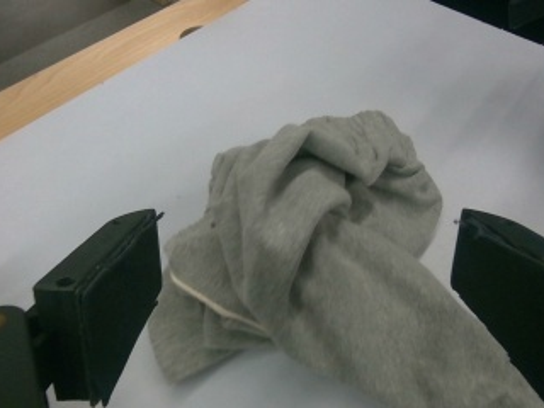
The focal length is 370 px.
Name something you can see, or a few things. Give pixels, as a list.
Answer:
- garment [322, 247]

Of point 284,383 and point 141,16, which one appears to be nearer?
point 284,383

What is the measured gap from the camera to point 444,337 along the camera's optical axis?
0.20 m

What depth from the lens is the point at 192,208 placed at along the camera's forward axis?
12.12 inches

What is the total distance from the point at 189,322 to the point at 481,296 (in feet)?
0.67

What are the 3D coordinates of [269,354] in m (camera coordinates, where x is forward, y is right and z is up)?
(0.245, -0.002, -0.100)

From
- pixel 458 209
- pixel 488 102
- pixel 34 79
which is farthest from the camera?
pixel 34 79

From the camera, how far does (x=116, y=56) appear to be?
0.45 metres

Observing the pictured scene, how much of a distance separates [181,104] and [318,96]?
14.2 centimetres

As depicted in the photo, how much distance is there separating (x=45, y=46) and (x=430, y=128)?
162.0 cm

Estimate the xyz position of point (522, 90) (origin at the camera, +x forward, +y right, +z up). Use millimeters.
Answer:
(393, 270, 122)

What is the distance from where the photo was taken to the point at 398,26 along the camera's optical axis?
45.7 centimetres

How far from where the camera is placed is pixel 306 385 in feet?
0.77

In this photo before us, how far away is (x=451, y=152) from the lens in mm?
345

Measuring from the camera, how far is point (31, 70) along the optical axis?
1378 mm

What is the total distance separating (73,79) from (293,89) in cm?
25.5

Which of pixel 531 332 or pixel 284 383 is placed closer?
pixel 531 332

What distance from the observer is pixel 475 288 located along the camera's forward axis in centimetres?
8.8
